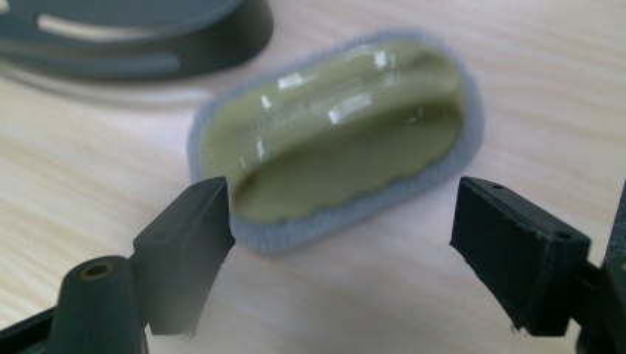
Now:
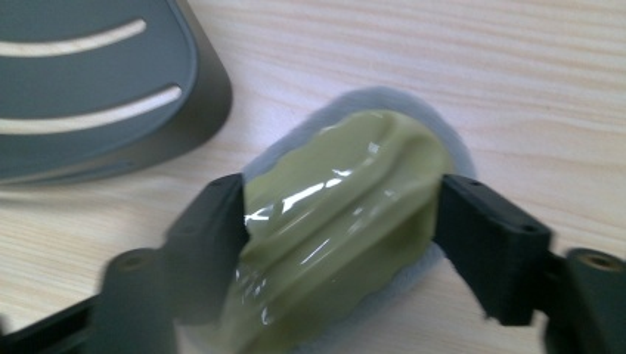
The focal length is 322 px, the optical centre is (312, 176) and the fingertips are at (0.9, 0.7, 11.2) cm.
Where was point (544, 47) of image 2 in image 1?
[554, 27]
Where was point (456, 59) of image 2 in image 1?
[474, 27]
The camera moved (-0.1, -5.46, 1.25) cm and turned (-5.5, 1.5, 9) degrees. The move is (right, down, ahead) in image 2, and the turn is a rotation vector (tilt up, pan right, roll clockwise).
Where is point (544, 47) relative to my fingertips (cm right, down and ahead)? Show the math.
Match in image 1: (554, 27)
Lens distortion: small
Corrected for the turn = (554, 27) rotated by (5.5, -1.5, -9) degrees = (525, -47)
Disparity in y = -47 - 47 = -94 px
Pixels from centre = -47 - 176 = -223 px
Depth = (focal length * move down - pixels from centre * move ahead) / disparity = (322 * (-5.46) - (-223) * 1.25) / (-94) = (-1758.12 - (-278.75)) / (-94) = -1479.37 / (-94) = 15.7 cm
Right of the camera = (x - centre x) * depth / focal length = (544 - 312) * 15.7 / 322 = 11.3 cm
Down from the camera = (y - centre y) * depth / focal length = (47 - 176) * 15.7 / 322 = -6.3 cm
From the fingertips = (right, down, depth) - fingertips = (11.3, -6.3, 15.7) - (0.9, 0.7, 11.2) = (10.4, -7.0, 4.5) cm
Between the fingers? no
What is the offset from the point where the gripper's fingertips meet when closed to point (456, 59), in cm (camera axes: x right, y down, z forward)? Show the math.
Match in image 1: (474, 27)
Lens distortion: small
Corrected for the turn = (474, 27) rotated by (5.5, -1.5, -9) degrees = (443, -35)
Disparity in y = -35 - 59 = -94 px
Pixels from centre = -35 - 176 = -211 px
Depth = (focal length * move down - pixels from centre * move ahead) / disparity = (322 * (-5.46) - (-211) * 1.25) / (-94) = (-1758.12 - (-263.75)) / (-94) = -1494.37 / (-94) = 15.9 cm
Right of the camera = (x - centre x) * depth / focal length = (456 - 312) * 15.9 / 322 = 7.1 cm
Down from the camera = (y - centre y) * depth / focal length = (59 - 176) * 15.9 / 322 = -5.8 cm
From the fingertips = (right, down, depth) - fingertips = (7.1, -5.8, 15.9) - (0.9, 0.7, 11.2) = (6.2, -6.5, 4.7) cm
Between the fingers? no
